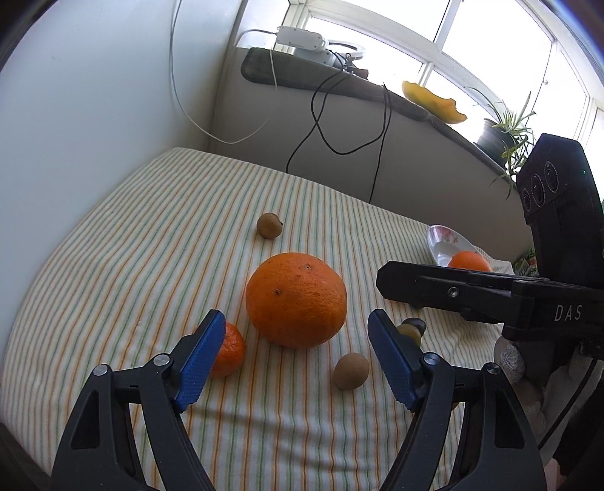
> Scanning the image like a line of English text, which would you come to first, the small tangerine seen at (228, 349) or the brown round fruit seen at (351, 371)?
the small tangerine
> Suppose the length of the brown round fruit seen at (351, 371) minus the length of the big orange seen at (296, 300) came out above zero. Must something have gone wrong?
yes
> For the sentence 'the big orange seen at (296, 300) is ___ than the brown round fruit seen at (351, 371)', which word would give a wrong statement, smaller or bigger?
smaller
> If I crop a thin strip at a time from the right side, which of the brown round fruit seen at (351, 371) or the small tangerine seen at (228, 349) stays in the picture longer?
the small tangerine
